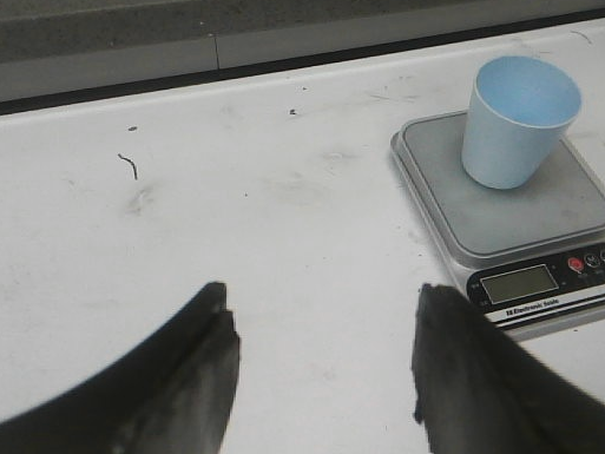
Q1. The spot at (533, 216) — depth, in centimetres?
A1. About 43.6 cm.

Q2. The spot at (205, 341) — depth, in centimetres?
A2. About 10.0 cm.

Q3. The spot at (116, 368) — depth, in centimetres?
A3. About 8.6 cm.

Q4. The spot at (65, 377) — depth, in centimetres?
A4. About 39.7 cm.

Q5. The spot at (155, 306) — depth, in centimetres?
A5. About 42.8 cm.

